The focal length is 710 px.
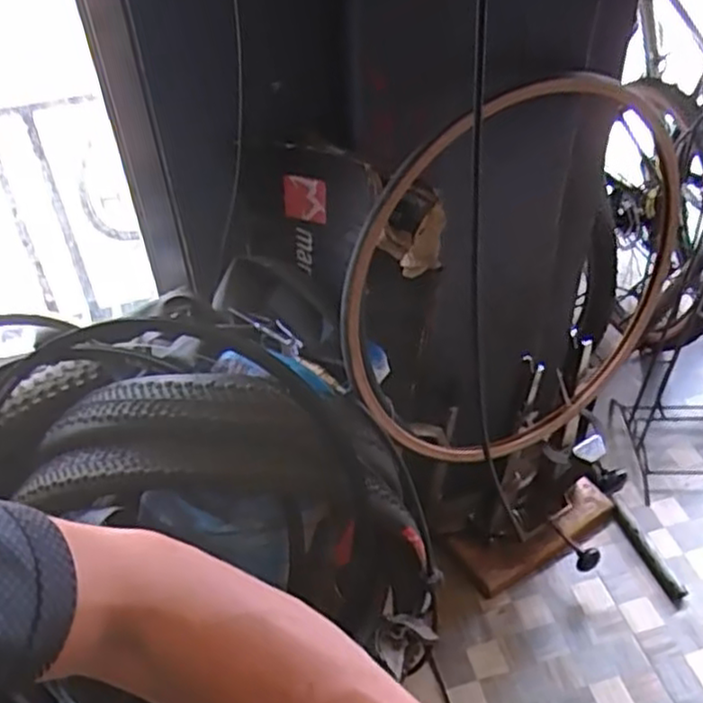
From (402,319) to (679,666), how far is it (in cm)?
86.7

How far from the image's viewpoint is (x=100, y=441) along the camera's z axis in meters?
0.980

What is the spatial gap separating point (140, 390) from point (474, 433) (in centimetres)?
67.2

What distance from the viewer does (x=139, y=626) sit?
1.073 feet

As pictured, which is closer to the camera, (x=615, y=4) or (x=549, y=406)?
(x=615, y=4)

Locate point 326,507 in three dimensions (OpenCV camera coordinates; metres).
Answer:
(-0.039, 0.238, 1.091)

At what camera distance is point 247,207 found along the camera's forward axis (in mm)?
1113

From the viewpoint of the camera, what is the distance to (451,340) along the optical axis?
127.7 centimetres

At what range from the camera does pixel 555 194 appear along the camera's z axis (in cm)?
115.1

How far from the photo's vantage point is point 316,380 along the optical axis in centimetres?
103.9

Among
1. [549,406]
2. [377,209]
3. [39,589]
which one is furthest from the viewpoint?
[549,406]

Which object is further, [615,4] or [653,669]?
[653,669]

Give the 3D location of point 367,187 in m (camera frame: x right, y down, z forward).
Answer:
(0.022, -0.220, 0.959)

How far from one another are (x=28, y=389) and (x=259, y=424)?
1.208ft

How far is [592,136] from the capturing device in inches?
43.57

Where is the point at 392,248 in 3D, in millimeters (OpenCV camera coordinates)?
(58, -148, 1029)

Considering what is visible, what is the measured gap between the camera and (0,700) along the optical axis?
1.076 metres

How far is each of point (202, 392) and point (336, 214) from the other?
33.3 centimetres

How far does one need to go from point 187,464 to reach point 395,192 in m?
0.455

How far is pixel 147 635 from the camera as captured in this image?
0.329 metres

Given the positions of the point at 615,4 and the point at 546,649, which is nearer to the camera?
the point at 615,4

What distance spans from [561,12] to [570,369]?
0.602 m

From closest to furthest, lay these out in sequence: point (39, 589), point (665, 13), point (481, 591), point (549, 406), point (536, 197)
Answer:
point (39, 589) < point (536, 197) < point (549, 406) < point (481, 591) < point (665, 13)
